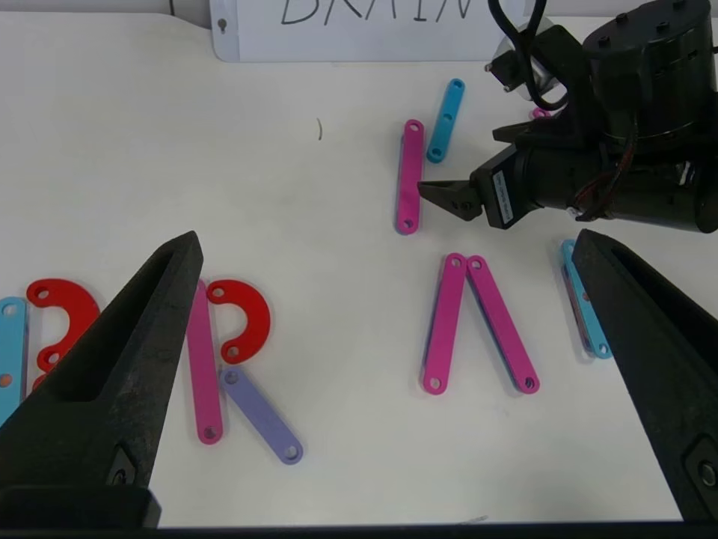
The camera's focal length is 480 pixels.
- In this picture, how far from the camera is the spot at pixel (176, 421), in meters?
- about 0.352 meters
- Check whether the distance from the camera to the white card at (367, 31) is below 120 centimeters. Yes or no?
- yes
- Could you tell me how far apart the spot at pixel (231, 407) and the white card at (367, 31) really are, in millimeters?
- about 423 millimeters
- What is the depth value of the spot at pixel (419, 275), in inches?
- about 17.6 inches
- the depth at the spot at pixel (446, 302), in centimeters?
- about 42.6 centimeters
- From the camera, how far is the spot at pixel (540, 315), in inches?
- about 18.0 inches
